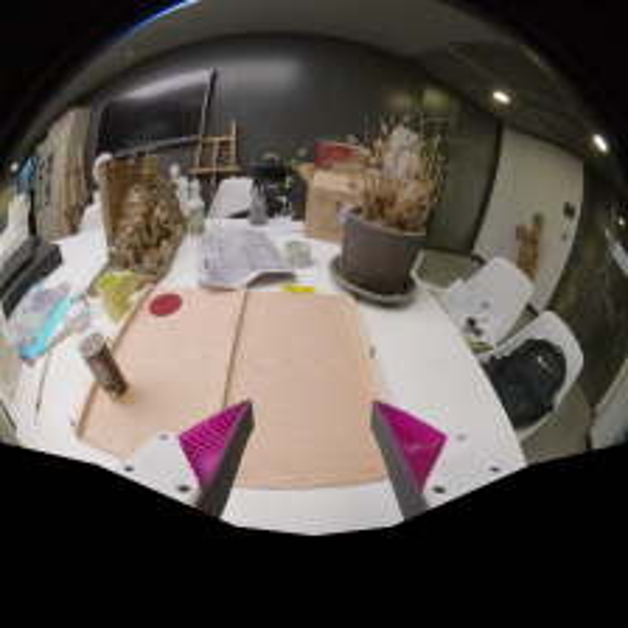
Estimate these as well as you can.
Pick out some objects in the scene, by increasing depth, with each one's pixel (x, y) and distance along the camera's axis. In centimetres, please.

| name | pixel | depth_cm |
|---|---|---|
| wooden board | [175, 368] | 38.9 |
| yellow-green mug | [116, 290] | 41.8 |
| wooden board | [304, 363] | 45.4 |
| red round disc | [166, 304] | 52.2 |
| bronze figurine sculpture | [149, 231] | 65.9 |
| cardboard box | [329, 192] | 82.3 |
| clear plastic bottle | [259, 203] | 93.7 |
| white chair | [500, 284] | 110.0 |
| white chair | [234, 194] | 166.7 |
| wooden easel | [234, 169] | 197.2 |

